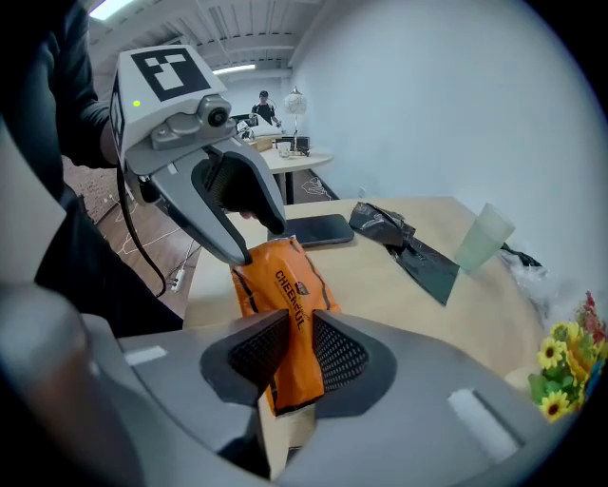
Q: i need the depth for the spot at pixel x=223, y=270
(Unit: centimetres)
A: 22.0 centimetres
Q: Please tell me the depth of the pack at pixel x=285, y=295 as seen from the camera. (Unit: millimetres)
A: 121 millimetres
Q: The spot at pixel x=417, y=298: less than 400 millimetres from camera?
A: Yes
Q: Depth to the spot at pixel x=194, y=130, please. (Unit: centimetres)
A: 7.4 centimetres
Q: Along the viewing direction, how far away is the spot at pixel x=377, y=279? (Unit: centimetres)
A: 21.0 centimetres
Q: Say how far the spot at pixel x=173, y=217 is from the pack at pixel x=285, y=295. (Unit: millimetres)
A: 108 millimetres
